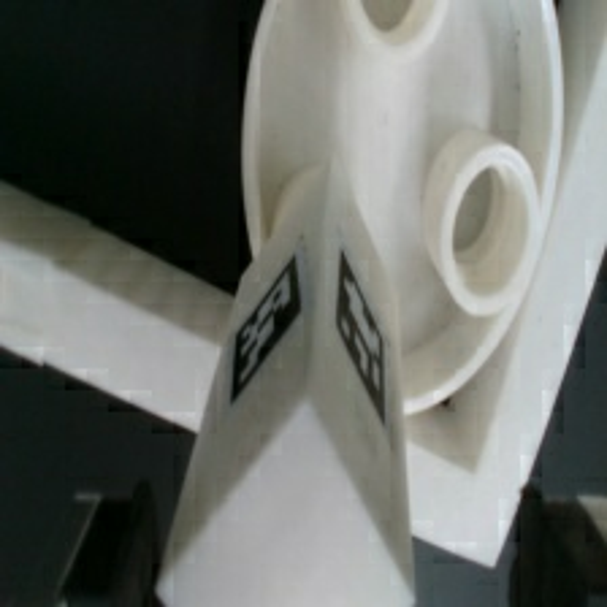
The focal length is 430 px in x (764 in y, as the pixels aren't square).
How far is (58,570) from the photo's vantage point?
67 mm

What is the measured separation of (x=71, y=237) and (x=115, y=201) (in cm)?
1.8

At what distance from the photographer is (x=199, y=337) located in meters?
0.14

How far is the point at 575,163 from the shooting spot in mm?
139

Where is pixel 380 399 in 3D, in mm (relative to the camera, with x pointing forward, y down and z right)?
(100, 13, 17)

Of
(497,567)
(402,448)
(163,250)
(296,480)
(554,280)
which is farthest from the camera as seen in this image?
(497,567)

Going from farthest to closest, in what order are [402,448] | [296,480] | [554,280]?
[554,280]
[402,448]
[296,480]

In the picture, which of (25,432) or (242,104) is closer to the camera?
(242,104)

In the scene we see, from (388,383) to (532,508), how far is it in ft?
0.12

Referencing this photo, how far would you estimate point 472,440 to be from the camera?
164 millimetres

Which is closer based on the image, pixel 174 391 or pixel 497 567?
pixel 174 391

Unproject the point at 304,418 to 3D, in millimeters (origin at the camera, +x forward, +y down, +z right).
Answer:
(74, 12, -1)

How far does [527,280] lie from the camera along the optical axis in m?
0.14

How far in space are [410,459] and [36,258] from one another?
0.13m

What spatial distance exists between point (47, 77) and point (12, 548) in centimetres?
12.0

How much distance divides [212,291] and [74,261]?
47mm

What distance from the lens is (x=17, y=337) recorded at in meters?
0.14

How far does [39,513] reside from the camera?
0.19 metres

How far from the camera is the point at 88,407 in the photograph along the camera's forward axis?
7.09 inches

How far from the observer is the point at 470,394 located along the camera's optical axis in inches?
6.76

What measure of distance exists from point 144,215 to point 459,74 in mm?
121

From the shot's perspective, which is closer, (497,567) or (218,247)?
(218,247)

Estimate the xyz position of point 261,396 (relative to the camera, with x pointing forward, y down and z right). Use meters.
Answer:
(0.084, 0.011, -0.009)
